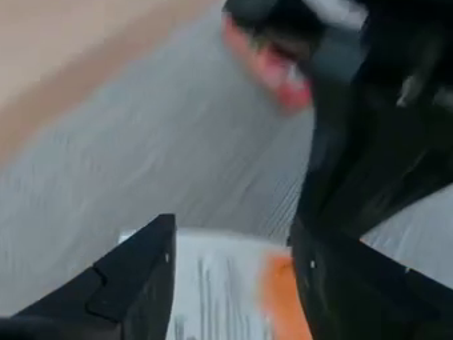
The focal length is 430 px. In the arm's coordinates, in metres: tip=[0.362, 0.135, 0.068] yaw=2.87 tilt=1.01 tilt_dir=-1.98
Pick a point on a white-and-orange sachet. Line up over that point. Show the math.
White-and-orange sachet: pixel (228, 315)
Going straight down, the gripper lands at: (173, 331)
Gap right in the picture ≈ 0.024 m
Gap up in the picture ≈ 0.009 m
Picture right, in the arm's axes = (cos(yaw), sin(yaw)) = (cos(2.87), sin(2.87)) = (-0.963, 0.268)
Picture up, in the arm's axes = (-sin(yaw), cos(yaw)) = (-0.268, -0.963)
Move = gap right × picture right + gap up × picture up = 0.024 × (-0.963, 0.268) + 0.009 × (-0.268, -0.963) = (-0.026, -0.002) m
New position = tip + move = (0.362, 0.135) + (-0.026, -0.002) = (0.336, 0.133) m
Length of the move = √((-0.026)² + (-0.002)²) = 0.026 m
Lined up already (within 0.02 m)? 0.026 ≥ 0.02, so no
